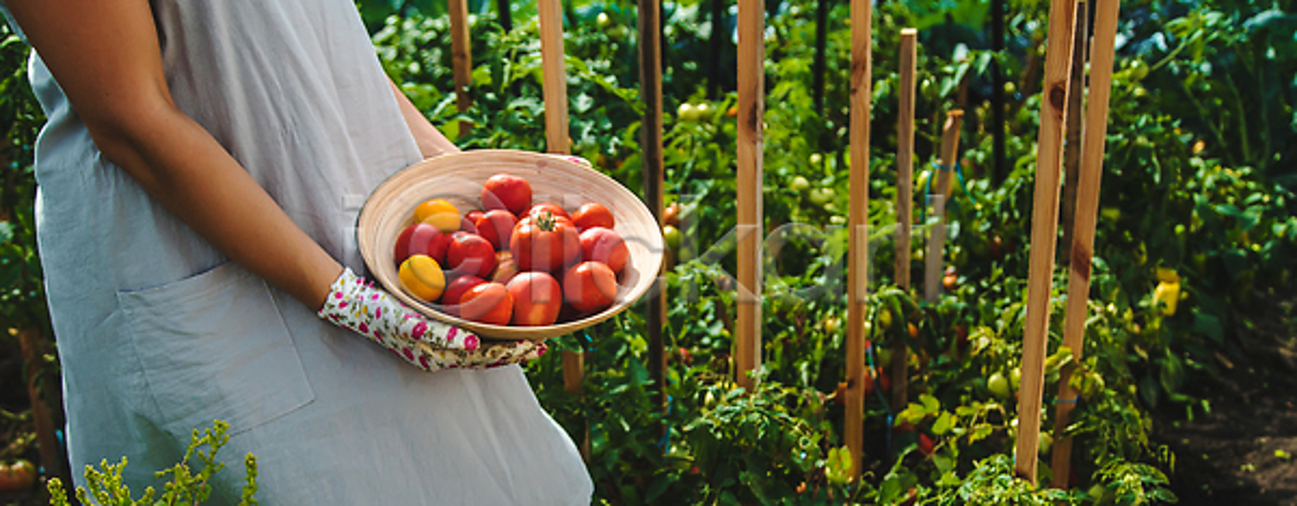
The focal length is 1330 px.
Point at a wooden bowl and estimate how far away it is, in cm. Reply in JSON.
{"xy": [468, 197], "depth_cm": 167.1}
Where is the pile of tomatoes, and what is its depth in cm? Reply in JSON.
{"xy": [511, 258], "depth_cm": 157.0}
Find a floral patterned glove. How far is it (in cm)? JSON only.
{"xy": [416, 329], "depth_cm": 139.7}
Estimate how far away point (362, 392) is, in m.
1.512
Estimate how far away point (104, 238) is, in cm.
143.3
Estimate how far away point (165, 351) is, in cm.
143.8
